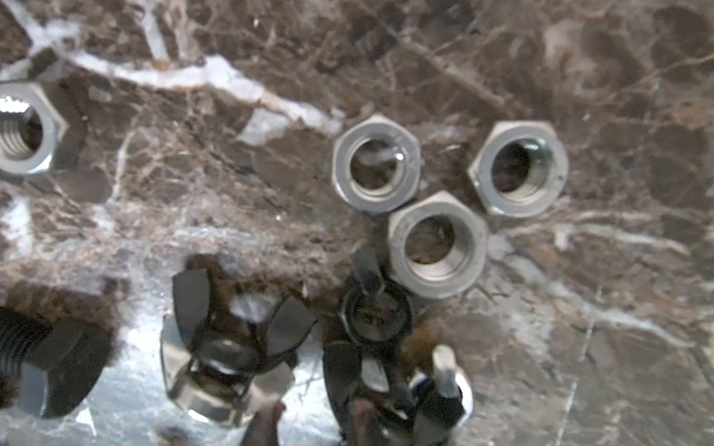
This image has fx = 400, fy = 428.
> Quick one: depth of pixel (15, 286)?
About 10.7 cm
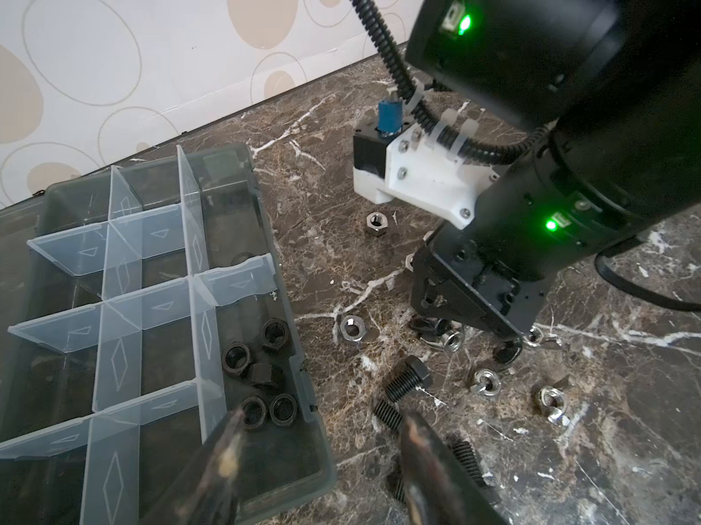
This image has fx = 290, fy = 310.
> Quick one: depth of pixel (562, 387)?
About 23.7 cm
